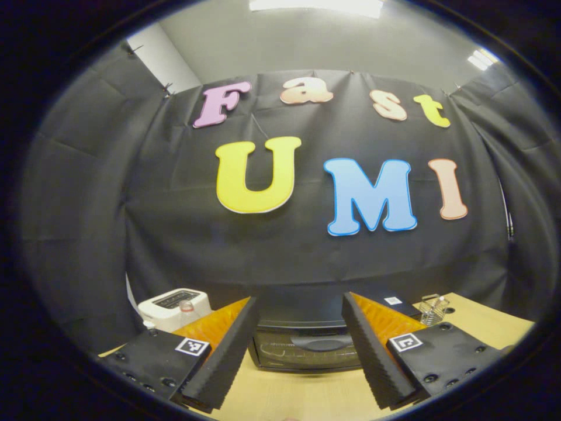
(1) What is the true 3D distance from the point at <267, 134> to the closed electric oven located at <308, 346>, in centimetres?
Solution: 83.3 cm
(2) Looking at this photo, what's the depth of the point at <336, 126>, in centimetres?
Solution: 72.3 cm
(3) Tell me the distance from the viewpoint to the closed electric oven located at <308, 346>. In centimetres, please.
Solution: 25.6 cm
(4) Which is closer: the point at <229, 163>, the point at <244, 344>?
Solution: The point at <244, 344>
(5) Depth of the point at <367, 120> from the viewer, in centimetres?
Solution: 71.4 cm
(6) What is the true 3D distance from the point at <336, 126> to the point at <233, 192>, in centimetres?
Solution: 54.6 cm
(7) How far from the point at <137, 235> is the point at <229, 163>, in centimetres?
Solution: 58.5 cm
